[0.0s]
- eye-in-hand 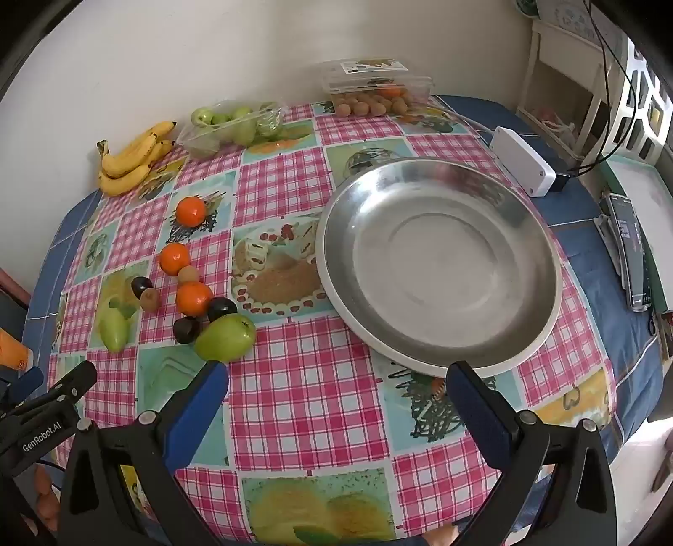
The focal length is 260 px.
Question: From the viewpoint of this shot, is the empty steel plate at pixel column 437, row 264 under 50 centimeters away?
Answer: yes

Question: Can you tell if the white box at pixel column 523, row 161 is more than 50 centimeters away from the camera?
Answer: no

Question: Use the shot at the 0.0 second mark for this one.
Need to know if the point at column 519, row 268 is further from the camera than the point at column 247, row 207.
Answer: no

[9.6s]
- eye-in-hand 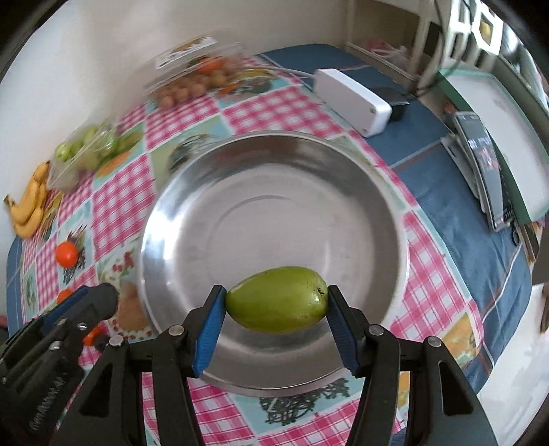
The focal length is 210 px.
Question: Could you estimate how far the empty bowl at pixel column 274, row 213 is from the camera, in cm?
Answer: 19.7 centimeters

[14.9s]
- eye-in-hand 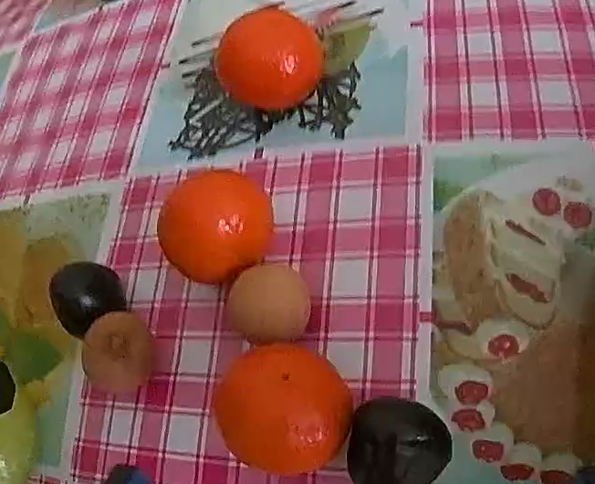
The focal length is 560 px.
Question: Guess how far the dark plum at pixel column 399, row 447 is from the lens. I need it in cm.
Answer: 12.6 centimeters

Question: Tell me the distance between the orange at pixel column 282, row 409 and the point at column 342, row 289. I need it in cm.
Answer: 5.2 centimeters

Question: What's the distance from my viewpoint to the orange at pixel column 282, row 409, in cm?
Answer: 13.4 centimeters

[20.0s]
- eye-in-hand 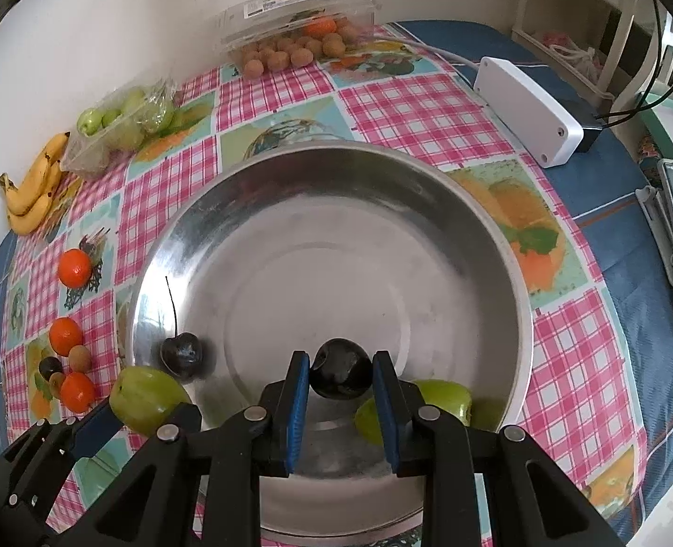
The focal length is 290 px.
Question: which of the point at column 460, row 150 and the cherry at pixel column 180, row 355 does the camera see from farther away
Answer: the point at column 460, row 150

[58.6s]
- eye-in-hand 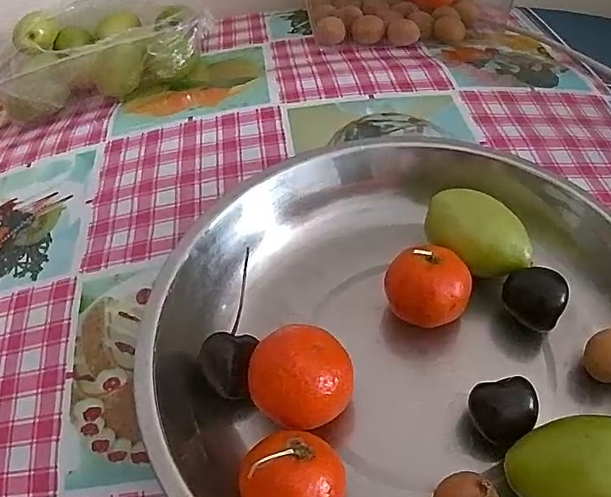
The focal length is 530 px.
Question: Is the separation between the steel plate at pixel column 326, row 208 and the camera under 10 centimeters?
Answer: no

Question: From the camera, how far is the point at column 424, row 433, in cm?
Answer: 19.3 centimeters

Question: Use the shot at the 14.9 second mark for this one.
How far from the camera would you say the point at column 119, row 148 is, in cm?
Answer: 23.9 centimeters

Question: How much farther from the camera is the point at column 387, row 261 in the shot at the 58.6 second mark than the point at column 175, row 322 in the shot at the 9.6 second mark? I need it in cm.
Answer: 9.7 centimeters

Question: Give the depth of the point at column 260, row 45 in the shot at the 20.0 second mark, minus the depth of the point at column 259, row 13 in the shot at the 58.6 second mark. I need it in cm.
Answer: -22.9 centimeters

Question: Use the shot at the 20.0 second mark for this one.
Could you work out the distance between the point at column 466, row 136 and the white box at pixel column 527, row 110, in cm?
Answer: 6.2 centimeters

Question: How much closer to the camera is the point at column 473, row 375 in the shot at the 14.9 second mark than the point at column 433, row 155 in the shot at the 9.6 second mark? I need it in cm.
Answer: 5.8 centimeters

